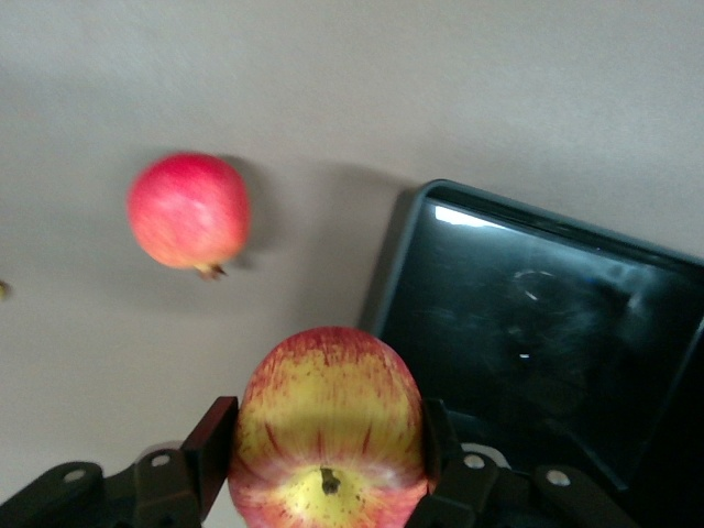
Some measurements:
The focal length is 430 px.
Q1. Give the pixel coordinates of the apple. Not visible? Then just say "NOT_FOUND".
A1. (327, 429)

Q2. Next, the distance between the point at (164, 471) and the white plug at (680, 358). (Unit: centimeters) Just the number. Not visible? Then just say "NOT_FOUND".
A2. NOT_FOUND

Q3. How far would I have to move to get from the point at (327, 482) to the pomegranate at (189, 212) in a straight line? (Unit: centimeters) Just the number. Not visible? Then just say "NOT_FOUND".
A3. 18.3

